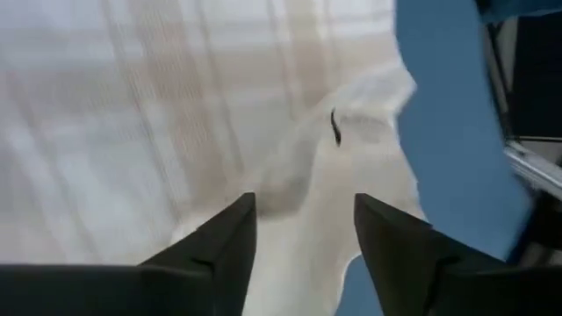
The gripper needs to line up with the plaid cloth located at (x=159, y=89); what side-to-side move does that take? In inches, please. Answer: Left 2.7 inches.
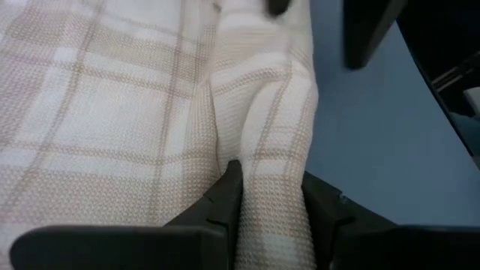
The gripper needs to line up with the plaid cloth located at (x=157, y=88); what side-to-side move does that take? In inches, please. Answer: Left 2.3 inches.
